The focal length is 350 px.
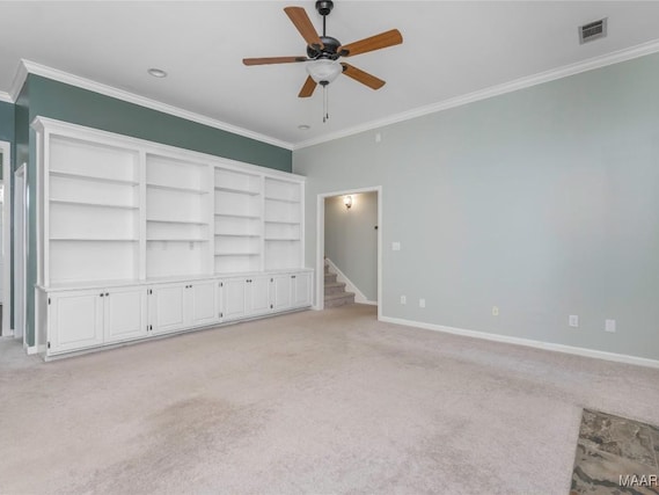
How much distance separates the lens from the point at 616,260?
358cm

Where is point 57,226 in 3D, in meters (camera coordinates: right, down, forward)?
(-3.06, -0.23, 3.85)

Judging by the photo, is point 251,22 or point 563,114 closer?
point 251,22

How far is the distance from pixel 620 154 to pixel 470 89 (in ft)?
5.73

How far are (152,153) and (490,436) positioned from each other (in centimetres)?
462

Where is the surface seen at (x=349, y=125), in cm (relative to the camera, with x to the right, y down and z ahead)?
(31, -197, 566)

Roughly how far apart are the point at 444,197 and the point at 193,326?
383 cm

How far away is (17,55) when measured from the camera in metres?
3.46

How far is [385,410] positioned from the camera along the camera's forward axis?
248 centimetres

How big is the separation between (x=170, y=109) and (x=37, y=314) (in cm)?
304

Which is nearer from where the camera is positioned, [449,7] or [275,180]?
[449,7]

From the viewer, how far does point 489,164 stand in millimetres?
4414

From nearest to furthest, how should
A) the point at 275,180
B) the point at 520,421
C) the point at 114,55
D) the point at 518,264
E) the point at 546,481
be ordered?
the point at 546,481, the point at 520,421, the point at 114,55, the point at 518,264, the point at 275,180

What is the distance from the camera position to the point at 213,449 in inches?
78.5

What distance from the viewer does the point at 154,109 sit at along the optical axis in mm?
4724

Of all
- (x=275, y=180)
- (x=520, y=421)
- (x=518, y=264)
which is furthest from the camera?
(x=275, y=180)

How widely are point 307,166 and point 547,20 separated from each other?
13.8 feet

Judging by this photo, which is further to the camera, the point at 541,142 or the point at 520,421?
the point at 541,142

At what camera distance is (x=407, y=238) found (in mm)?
5175

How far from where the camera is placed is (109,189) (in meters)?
4.25

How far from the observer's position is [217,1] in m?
2.75

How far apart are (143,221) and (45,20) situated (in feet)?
6.93

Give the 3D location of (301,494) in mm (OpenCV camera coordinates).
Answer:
(-133, 1162, 1641)
